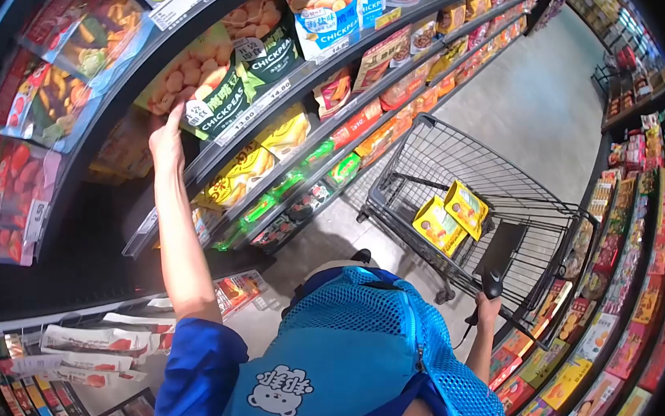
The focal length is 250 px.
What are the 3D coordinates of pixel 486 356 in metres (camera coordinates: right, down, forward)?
(0.355, 0.330, 0.401)

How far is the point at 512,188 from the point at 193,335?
1022mm

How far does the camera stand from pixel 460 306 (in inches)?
51.05

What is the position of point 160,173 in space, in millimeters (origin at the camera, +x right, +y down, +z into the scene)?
(-263, -55, 311)

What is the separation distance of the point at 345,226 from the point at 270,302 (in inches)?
26.18

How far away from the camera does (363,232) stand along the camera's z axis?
4.645ft

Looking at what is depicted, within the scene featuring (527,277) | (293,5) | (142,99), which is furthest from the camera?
(527,277)

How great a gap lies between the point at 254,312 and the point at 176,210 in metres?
1.21

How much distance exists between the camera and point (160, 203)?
1.036 feet

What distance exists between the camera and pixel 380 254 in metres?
1.40

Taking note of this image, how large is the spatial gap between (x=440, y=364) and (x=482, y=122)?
5.584 feet

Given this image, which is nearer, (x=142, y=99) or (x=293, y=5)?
(x=142, y=99)

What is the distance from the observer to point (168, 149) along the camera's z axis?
307 mm

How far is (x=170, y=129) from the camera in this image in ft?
1.00

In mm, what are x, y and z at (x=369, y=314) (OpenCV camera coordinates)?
(52, 146, 315)

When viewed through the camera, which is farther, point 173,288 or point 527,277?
point 527,277

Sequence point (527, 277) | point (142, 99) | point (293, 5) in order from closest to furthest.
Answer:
point (142, 99) → point (293, 5) → point (527, 277)

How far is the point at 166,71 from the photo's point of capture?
0.26 metres

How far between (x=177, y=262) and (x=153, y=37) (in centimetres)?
32.1

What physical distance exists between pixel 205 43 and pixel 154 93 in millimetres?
106

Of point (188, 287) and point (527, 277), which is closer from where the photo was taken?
point (188, 287)

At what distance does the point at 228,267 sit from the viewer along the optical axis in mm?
1144

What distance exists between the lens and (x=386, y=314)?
306 millimetres
